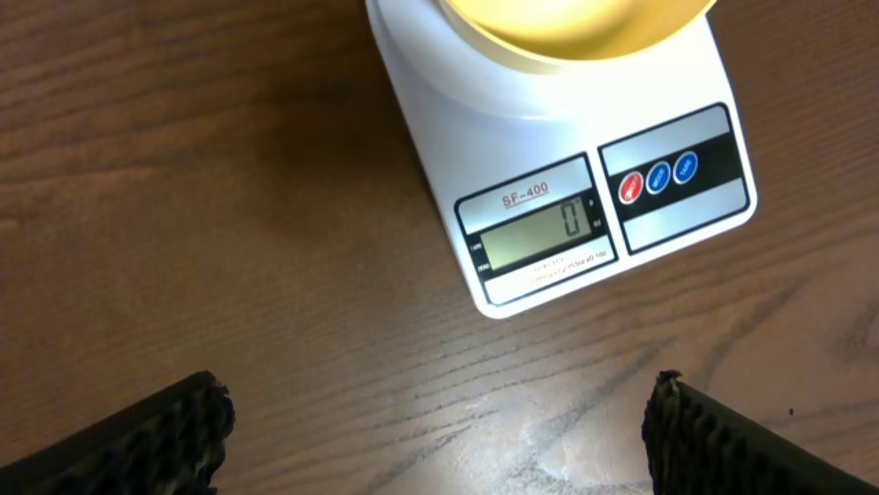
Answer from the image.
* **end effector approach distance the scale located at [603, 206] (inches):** 5.1
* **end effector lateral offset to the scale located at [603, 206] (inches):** right 3.0
